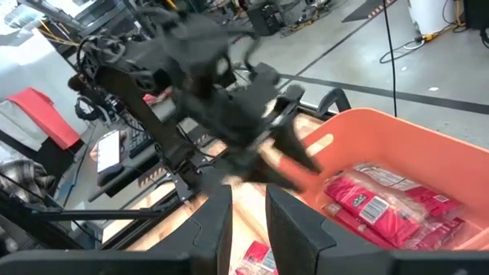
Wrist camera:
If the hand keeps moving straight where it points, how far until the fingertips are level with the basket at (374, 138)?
Close to 13.5 inches.

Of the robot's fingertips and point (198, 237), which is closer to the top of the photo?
The robot's fingertips are nearer the top of the photo than point (198, 237).

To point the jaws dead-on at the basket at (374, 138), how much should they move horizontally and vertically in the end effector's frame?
Shift 9.7 inches to the right and 3.5 inches down.

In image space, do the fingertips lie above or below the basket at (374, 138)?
The fingertips appear below the basket at (374, 138) in the camera image.

